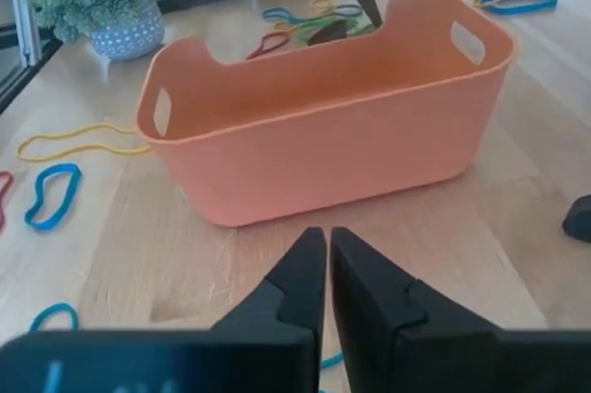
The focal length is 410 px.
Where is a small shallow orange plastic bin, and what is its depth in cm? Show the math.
Location: (343, 121)
Opposite edges: (153, 146), (508, 64)
Size in the image = sqrt((508 - 153)^2 + (146 - 64)^2) = 364 px
Actual size: about 18.0 cm
Depth = focal length * actual size / size in the image = 410 * 18.0 / 364 = 20.3 cm
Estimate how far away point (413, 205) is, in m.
0.25
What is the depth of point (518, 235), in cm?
21.7
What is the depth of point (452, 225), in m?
0.23
